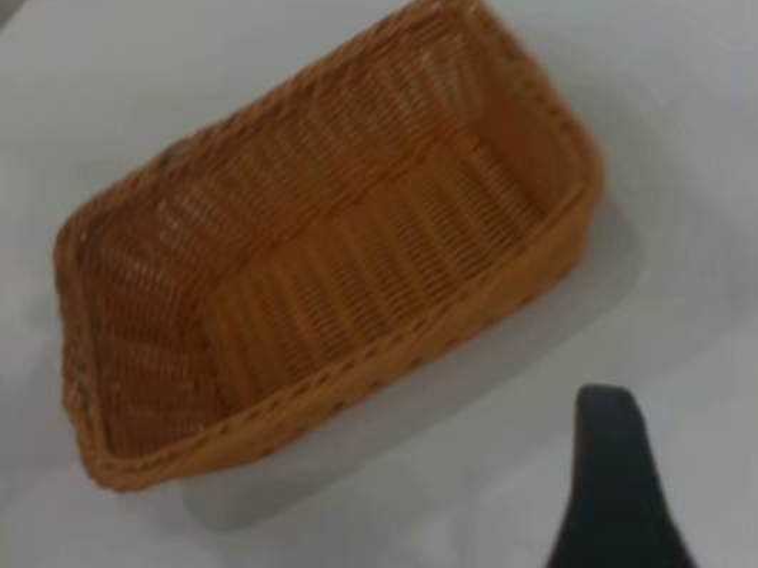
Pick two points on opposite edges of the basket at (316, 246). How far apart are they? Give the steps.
True size ≈ 28.3 cm
Edge pixels: (64, 395), (559, 99)
Apparent size = √((559 - 64)² + (395 - 99)²) = 577 px
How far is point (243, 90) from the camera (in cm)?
64.5
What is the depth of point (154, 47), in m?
0.716
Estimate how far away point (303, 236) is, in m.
0.542
